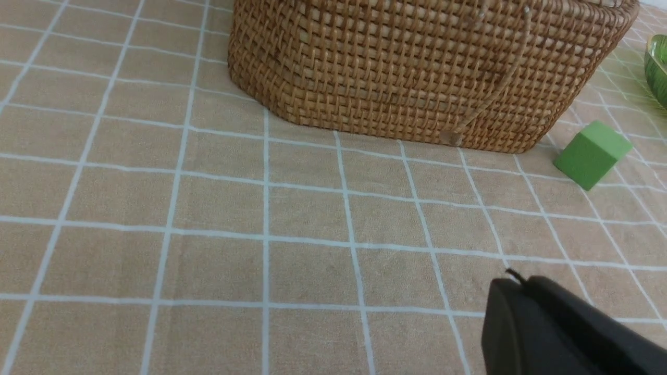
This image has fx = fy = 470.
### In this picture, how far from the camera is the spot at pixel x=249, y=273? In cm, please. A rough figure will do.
Approx. 23cm.

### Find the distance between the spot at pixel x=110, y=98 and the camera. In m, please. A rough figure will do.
Approx. 0.29m.

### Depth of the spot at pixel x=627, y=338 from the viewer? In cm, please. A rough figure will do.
Approx. 9cm.

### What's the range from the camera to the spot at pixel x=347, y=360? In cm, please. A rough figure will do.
Approx. 21cm.

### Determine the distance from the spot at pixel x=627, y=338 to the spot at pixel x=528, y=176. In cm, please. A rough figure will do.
Approx. 30cm.

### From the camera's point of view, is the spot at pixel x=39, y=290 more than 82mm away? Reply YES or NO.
YES.

